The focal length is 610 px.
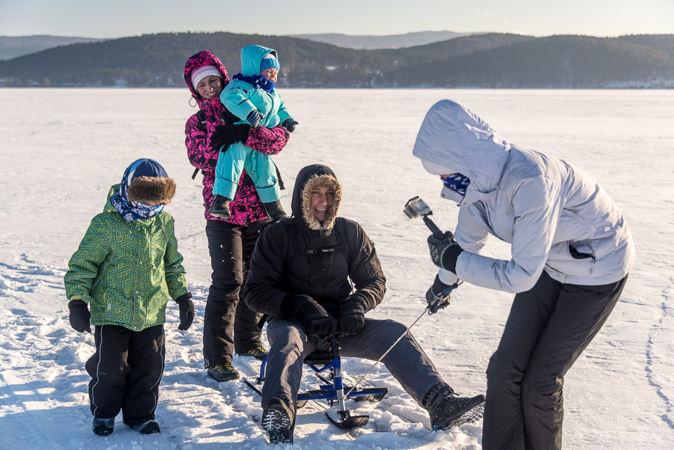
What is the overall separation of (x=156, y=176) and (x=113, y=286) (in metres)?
0.49

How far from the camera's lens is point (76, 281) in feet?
8.03

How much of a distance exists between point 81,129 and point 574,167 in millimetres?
16803

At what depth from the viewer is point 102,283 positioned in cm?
254

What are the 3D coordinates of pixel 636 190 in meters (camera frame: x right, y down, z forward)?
(3.92, -0.45, 8.02)

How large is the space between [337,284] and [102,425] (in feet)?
3.90

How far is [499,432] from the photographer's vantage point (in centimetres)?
221

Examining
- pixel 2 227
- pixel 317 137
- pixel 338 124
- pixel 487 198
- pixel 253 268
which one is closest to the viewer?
pixel 487 198

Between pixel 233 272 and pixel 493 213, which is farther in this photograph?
pixel 233 272

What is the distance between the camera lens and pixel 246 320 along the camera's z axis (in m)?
3.44

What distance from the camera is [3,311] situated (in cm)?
395

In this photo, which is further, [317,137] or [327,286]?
[317,137]

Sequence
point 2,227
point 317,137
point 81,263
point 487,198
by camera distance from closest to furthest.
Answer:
point 487,198
point 81,263
point 2,227
point 317,137

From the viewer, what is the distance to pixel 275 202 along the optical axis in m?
3.38

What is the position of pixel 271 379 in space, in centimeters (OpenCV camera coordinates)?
(-27, 64, 251)

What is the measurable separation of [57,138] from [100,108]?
1266 centimetres

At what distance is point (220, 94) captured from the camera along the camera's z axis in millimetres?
3295

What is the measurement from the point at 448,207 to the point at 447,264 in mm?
5094

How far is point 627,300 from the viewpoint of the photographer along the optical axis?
14.0 feet

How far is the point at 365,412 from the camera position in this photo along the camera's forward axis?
2824 millimetres

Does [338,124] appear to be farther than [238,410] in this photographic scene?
Yes

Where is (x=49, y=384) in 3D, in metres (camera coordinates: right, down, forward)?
(-1.42, 0.79, 3.02)

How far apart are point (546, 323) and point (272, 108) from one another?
198 cm
